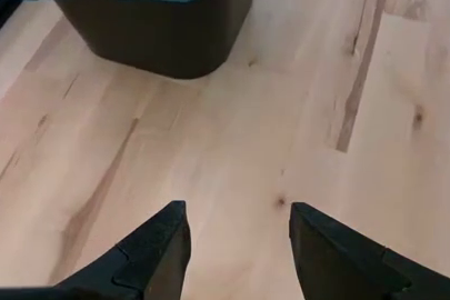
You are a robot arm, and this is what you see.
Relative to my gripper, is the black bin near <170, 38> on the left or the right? Pretty sure it's left.
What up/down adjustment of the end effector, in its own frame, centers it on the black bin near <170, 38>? Move 48 mm up.
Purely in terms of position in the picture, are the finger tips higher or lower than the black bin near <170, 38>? In the picture, the finger tips appear lower than the black bin near <170, 38>.
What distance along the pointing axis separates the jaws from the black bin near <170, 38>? About 200 mm.
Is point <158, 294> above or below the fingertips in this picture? In the picture, point <158, 294> is below the fingertips.
